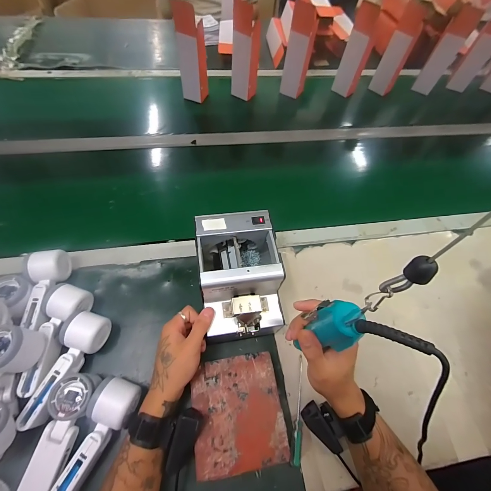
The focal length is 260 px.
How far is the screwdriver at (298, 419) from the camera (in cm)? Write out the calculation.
Edge pixels: (301, 356), (296, 467)
True size parallel to the image plane ≈ 18.0 cm
Apparent size = √((301 - 296)² + (467 - 356)²) = 111 px
Distance = focal length · true size / apparent size = 260 · 18.0 / 111 = 42.2 cm
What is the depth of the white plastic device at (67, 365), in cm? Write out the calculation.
Edge pixels: (99, 315), (18, 430)
True size parallel to the image plane ≈ 22.1 cm
Apparent size = √((99 - 18)² + (430 - 315)²) = 141 px
Distance = focal length · true size / apparent size = 260 · 22.1 / 141 = 40.8 cm
